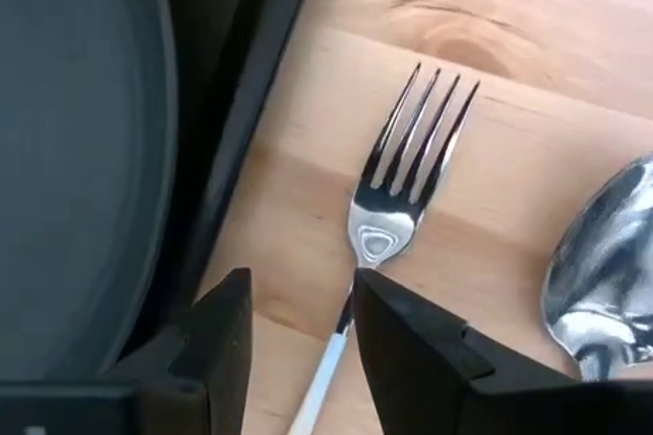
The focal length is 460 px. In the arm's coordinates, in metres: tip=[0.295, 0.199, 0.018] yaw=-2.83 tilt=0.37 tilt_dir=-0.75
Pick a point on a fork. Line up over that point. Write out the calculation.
Fork: pixel (386, 212)
Where the gripper would land: (316, 266)
Error right in the picture ≈ 0.019 m
Error up in the picture ≈ 0.017 m
Picture right, in the arm's axes = (cos(yaw), sin(yaw)) = (cos(-2.83), sin(-2.83)) = (-0.952, -0.307)
Picture up, in the arm's axes = (-sin(yaw), cos(yaw)) = (0.307, -0.952)
Move = error right × picture right + error up × picture up = 0.019 × (-0.952, -0.307) + 0.017 × (0.307, -0.952) = (-0.013, -0.022) m
New position = tip + move = (0.295, 0.199) + (-0.013, -0.022) = (0.282, 0.177) m
Distance to move = √((-0.013)² + (-0.022)²) = 0.026 m
Lined up before the move (within 0.02 m)? 0.026 ≥ 0.02, so no
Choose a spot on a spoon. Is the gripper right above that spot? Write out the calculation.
Spoon: pixel (631, 297)
Where the gripper would land: (316, 266)
Error right in the picture ≈ 0.071 m
Error up in the picture ≈ -0.001 m
Picture right, in the arm's axes = (cos(yaw), sin(yaw)) = (cos(-2.83), sin(-2.83)) = (-0.952, -0.307)
Picture up, in the arm's axes = (-sin(yaw), cos(yaw)) = (0.307, -0.952)
Move = error right × picture right + error up × picture up = 0.071 × (-0.952, -0.307) + (-0.001) × (0.307, -0.952) = (-0.068, -0.021) m
New position = tip + move = (0.295, 0.199) + (-0.068, -0.021) = (0.227, 0.178) m
Distance to move = √((-0.068)² + (-0.021)²) = 0.071 m
Lined up (within 0.02 m)? 0.071 ≥ 0.02, so no
